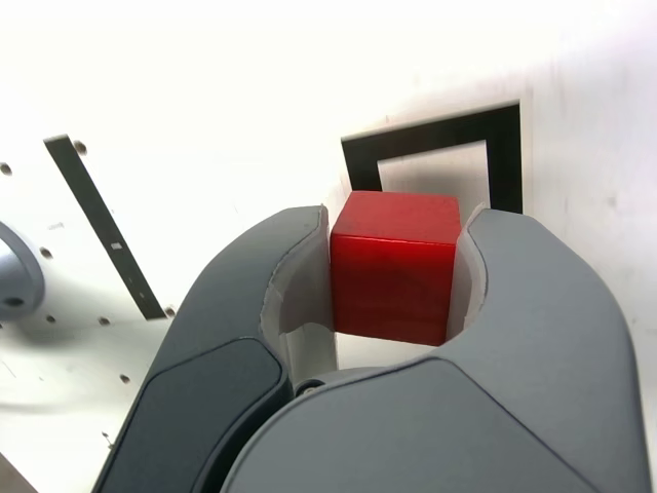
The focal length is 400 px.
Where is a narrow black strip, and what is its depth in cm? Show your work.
Position in the image: (69, 163)
Opposite edges: (55, 138), (154, 318)
Size in pixels = √((154 − 55)² + (318 − 138)²) = 205 px
Actual size ≈ 14.8 cm
Depth = focal length × actual size ÷ size in pixels = 400 × 14.8 ÷ 205 = 28.9 cm
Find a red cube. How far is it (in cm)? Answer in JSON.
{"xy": [393, 240], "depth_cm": 11.4}
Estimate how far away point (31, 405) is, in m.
0.408
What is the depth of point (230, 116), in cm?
23.6
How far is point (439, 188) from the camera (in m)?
0.239
